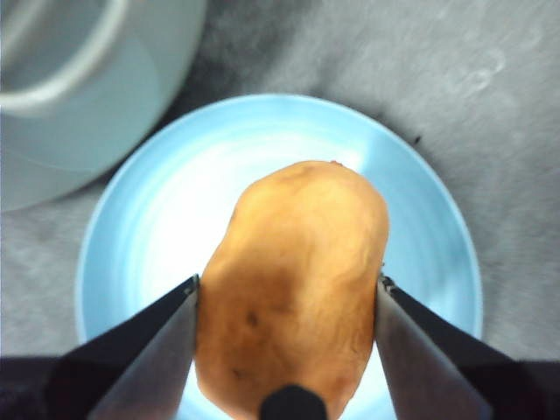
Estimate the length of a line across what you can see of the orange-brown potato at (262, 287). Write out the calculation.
Physical size ≈ 5.4 cm
Edge pixels: (201, 278), (375, 304)
Apparent size = √((375 - 201)² + (304 - 278)²) = 176 px
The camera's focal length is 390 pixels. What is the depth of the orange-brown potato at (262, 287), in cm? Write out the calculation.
Depth = focal length × physical size / apparent size = 390 × 5.4 / 176 = 12.0 cm
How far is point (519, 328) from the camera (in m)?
0.200
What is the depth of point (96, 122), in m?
0.170
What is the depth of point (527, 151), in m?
0.204
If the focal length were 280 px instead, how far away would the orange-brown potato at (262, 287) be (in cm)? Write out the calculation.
Depth = focal length × physical size / apparent size = 280 × 5.4 / 176 = 8.6 cm
